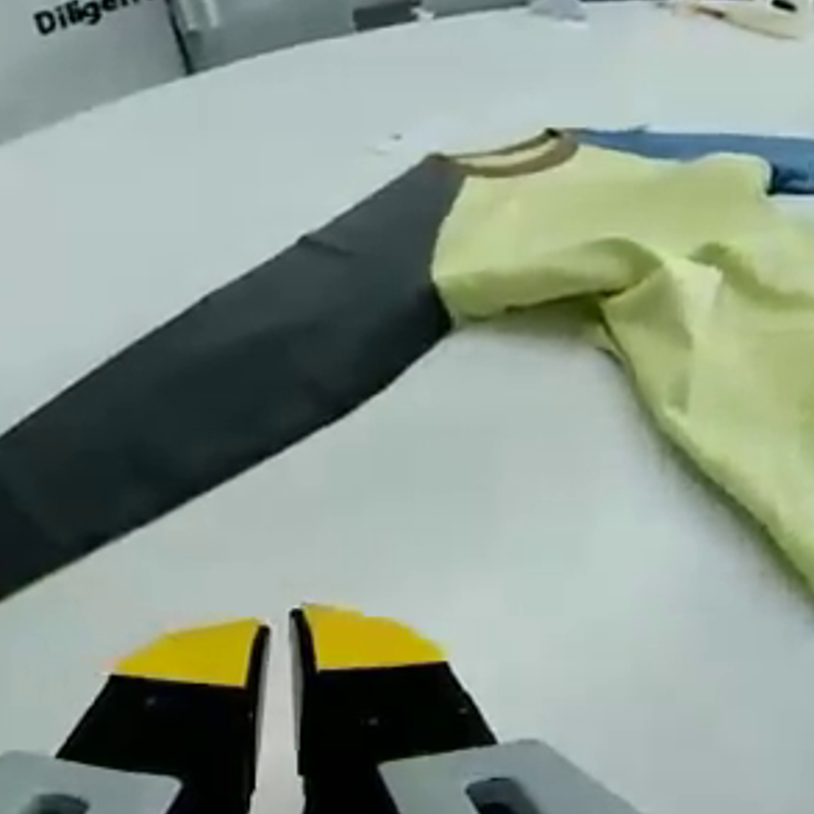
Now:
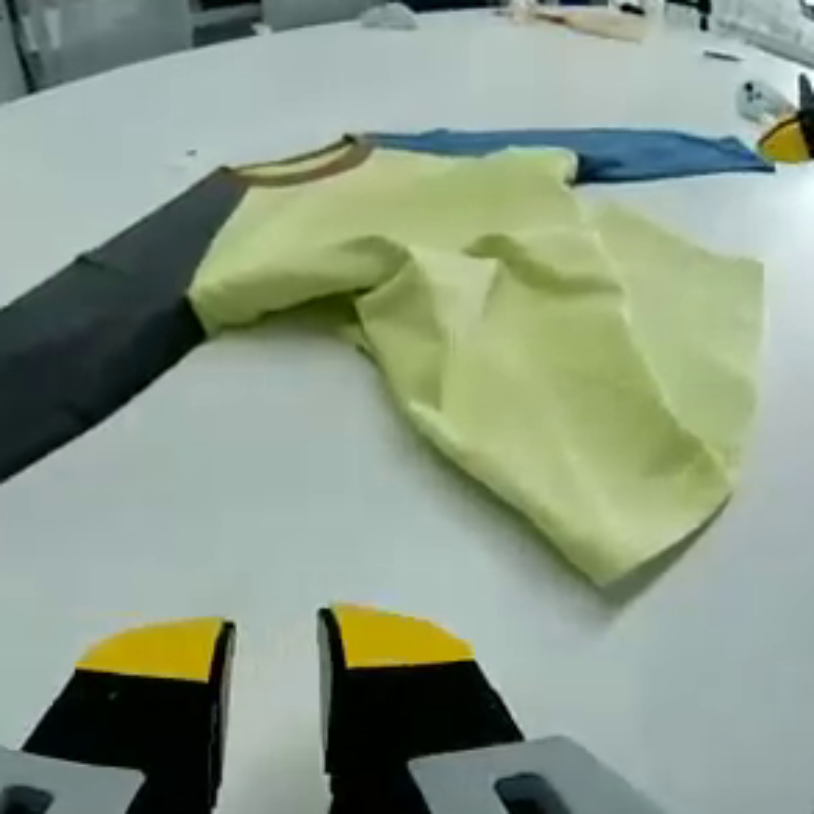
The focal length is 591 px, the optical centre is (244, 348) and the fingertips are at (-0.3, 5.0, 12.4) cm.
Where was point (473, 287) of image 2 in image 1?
[703, 295]
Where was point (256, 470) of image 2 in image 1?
[518, 469]
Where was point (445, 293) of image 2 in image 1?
[689, 300]
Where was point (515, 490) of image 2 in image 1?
[756, 501]
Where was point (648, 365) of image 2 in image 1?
out of view
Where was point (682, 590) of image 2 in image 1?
out of view
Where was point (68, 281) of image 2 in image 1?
[296, 263]
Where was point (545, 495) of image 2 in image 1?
[781, 508]
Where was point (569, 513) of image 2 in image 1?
[799, 526]
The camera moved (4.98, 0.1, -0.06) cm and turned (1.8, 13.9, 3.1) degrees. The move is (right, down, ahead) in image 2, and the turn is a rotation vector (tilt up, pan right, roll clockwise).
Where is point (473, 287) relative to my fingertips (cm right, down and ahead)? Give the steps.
Match in image 1: (703, 295)
Lens distortion: too large to triangulate
Depth by eye ≈ 24.8 cm
Right of the camera ≈ 10.2 cm
Down from the camera ≈ -2.7 cm
Offset = (right, down, depth) − fingertips = (10.2, -2.7, 24.8) − (-0.3, 5.0, 12.4) = (10.5, -7.7, 12.4) cm
Is that point where the fingertips would close? no
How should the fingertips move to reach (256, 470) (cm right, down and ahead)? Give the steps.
Match in image 1: (518, 469)
Lens distortion: too large to triangulate
Depth by eye ≈ 21.9 cm
Right of the camera = (x − centre x) × depth ÷ focal length = (256 − 244) × 21.9 ÷ 591 = 0.4 cm
Down from the camera = (y − centre y) × depth ÷ focal length = (470 − 348) × 21.9 ÷ 591 = 4.5 cm
Offset = (right, down, depth) − fingertips = (0.4, 4.5, 21.9) − (-0.3, 5.0, 12.4) = (0.7, -0.5, 9.5) cm
Is that point where the fingertips would close? no
